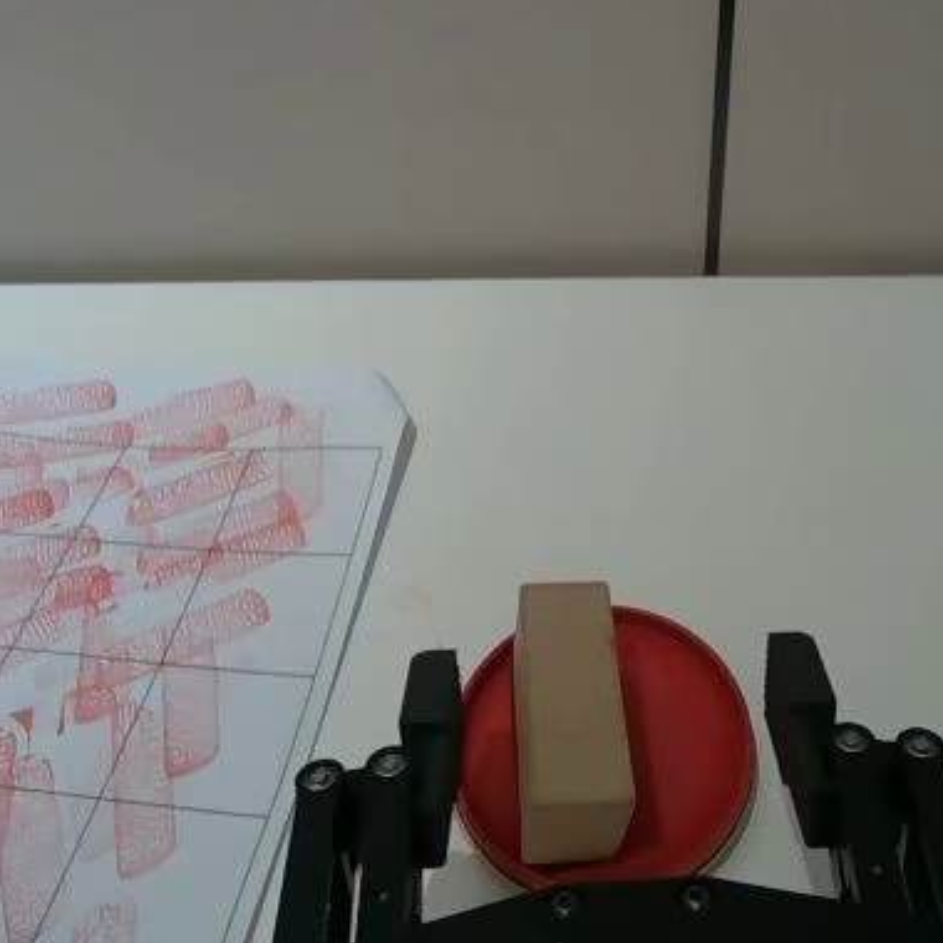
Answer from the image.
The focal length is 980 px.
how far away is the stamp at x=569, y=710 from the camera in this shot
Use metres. 0.184 metres.
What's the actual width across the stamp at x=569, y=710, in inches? Maybe 0.8 inches.
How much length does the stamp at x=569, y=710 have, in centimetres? Around 5.3 centimetres, longest side.
